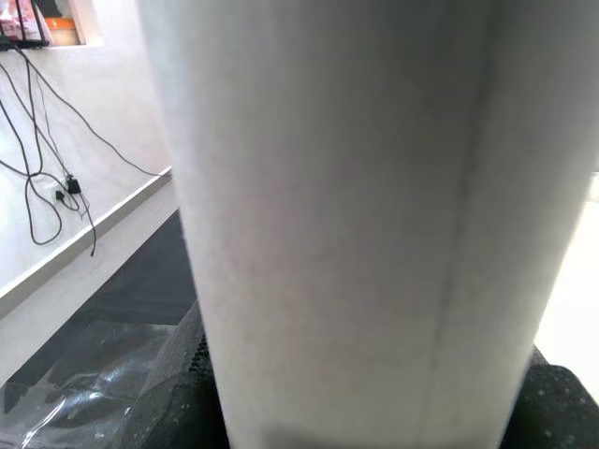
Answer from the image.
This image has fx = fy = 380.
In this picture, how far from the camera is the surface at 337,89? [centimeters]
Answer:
4.1 cm.
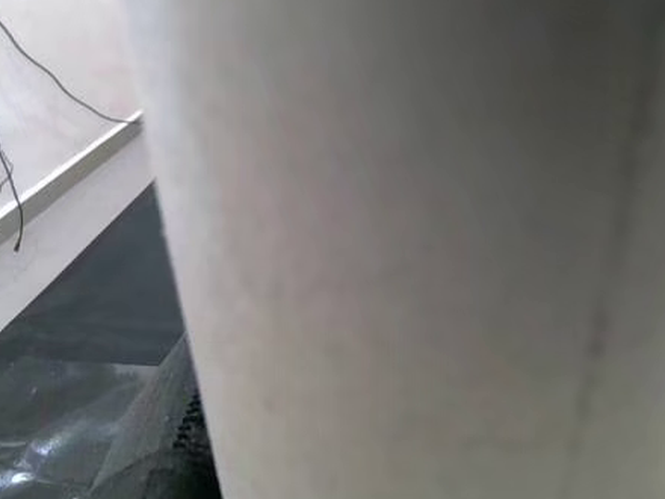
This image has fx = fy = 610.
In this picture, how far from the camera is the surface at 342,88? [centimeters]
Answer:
4.0 cm.
